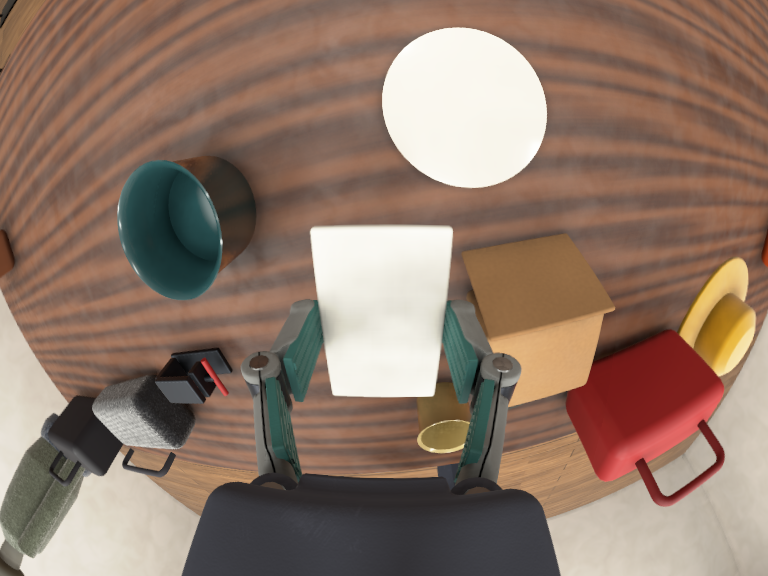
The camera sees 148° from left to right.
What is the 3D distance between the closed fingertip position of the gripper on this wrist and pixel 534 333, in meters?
0.195

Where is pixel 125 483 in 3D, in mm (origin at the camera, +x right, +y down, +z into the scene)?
(-3681, 2784, 2389)

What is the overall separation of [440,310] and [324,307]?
0.054m

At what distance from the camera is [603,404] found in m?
0.322

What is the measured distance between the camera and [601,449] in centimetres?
29.6

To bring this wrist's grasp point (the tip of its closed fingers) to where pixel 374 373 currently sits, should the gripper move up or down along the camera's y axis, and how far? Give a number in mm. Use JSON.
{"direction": "down", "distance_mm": 24}

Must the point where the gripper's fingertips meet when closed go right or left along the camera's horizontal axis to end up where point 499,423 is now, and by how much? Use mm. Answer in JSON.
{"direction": "right", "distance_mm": 37}

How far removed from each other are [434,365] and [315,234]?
0.090 metres

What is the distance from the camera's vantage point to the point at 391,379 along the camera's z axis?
15.7cm

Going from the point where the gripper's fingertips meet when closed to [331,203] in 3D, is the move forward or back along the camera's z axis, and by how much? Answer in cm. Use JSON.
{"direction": "forward", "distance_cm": 17.3}

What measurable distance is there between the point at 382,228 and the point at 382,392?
94 millimetres

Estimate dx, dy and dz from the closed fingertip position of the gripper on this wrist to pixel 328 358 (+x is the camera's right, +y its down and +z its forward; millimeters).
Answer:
(-28, 15, 16)

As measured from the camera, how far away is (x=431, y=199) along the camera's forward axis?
0.303 m

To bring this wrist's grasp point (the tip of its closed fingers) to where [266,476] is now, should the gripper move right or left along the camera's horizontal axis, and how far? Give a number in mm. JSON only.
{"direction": "left", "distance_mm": 28}

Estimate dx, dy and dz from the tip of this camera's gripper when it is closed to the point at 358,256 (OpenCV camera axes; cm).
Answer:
(-1.0, -3.5, -1.1)

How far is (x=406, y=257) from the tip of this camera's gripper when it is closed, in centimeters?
3.7

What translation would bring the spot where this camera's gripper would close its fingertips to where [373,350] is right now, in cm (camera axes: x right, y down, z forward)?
(-0.4, 1.0, 1.3)

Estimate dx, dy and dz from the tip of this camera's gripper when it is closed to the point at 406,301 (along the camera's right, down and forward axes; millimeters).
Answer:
(11, -15, -1)

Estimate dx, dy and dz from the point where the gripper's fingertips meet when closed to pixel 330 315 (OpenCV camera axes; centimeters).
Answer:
(-2.4, -0.9, 0.3)

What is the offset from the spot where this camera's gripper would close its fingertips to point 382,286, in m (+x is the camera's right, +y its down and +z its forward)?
(0.000, -0.022, -0.004)
